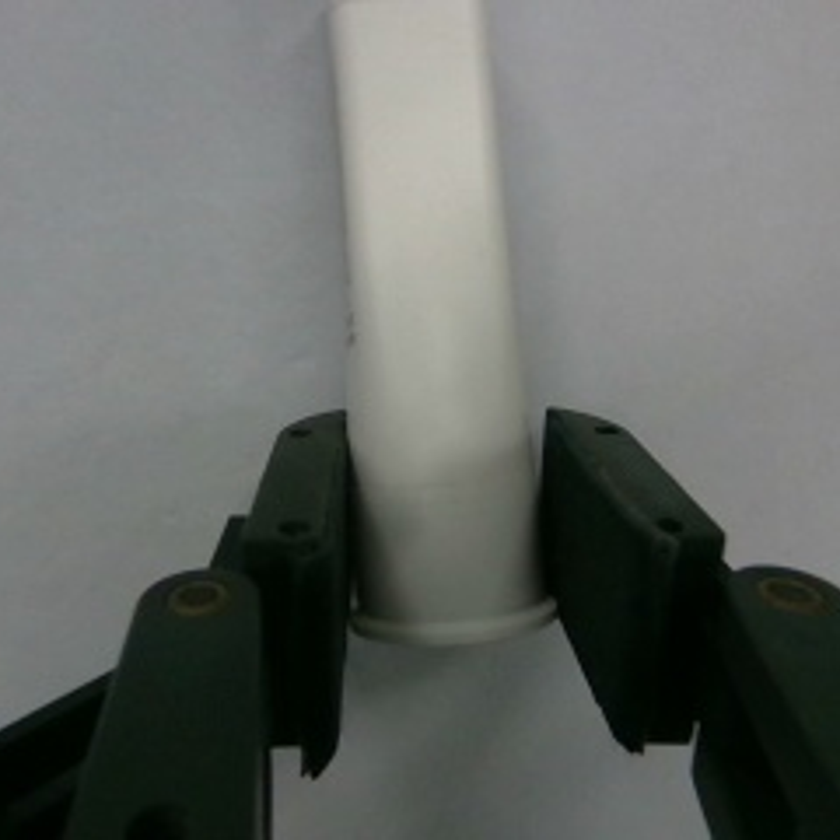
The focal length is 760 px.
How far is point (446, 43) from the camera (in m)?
0.092
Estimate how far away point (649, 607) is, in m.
0.069
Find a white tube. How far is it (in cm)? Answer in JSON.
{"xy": [439, 425], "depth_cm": 8.1}
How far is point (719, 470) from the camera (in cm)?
11.6
